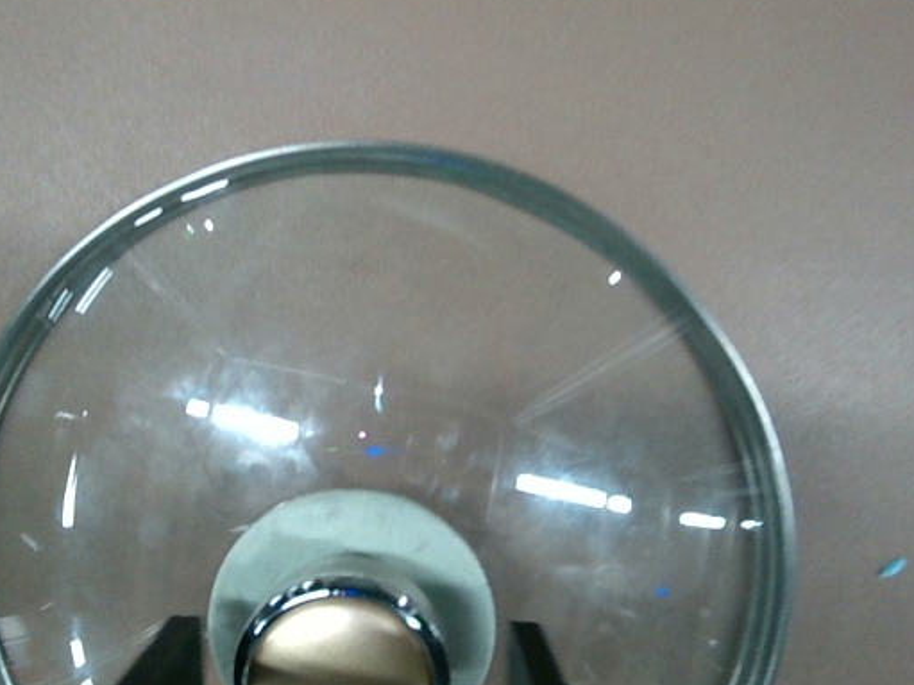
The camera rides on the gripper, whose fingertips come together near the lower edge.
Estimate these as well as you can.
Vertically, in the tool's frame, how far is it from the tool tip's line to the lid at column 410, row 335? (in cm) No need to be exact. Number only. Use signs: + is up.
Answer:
8
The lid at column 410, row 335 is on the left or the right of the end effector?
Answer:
right
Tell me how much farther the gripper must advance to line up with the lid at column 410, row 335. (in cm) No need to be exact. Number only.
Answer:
4
